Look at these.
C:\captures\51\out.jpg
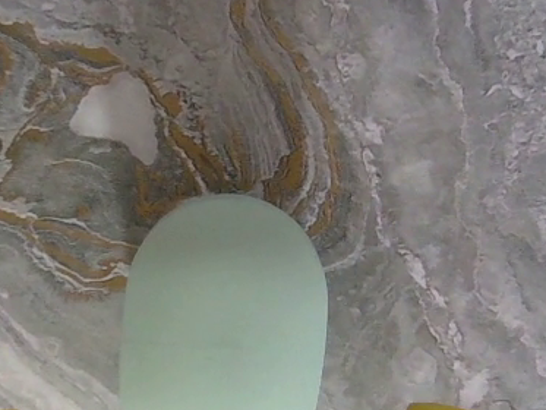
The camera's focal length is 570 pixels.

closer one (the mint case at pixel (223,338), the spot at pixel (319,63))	The mint case at pixel (223,338).
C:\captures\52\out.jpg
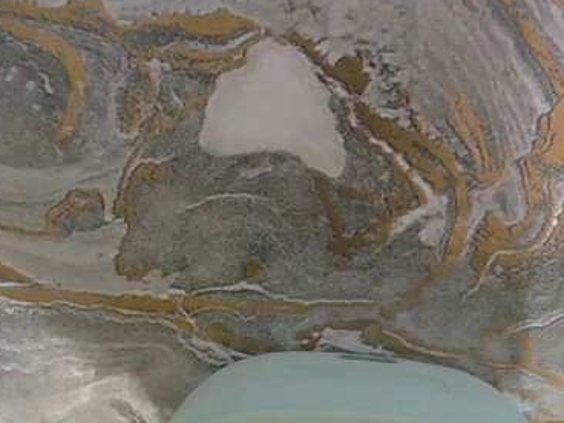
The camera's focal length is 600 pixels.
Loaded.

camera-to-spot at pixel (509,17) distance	8.2 cm.
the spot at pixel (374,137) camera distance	8.7 cm.
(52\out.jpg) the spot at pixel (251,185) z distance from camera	9.1 cm.
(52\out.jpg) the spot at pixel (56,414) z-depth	10.1 cm.
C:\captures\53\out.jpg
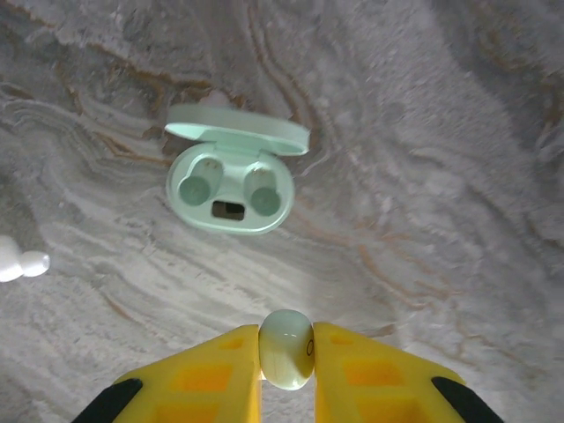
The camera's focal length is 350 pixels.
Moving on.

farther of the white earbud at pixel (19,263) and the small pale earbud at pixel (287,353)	The white earbud.
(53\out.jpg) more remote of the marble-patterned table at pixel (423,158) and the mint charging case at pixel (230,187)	The marble-patterned table.
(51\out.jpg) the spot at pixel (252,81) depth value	13.1 cm.
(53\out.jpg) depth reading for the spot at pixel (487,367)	20.2 cm.
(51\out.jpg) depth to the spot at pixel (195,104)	13.0 cm.
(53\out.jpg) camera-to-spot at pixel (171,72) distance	17.4 cm.
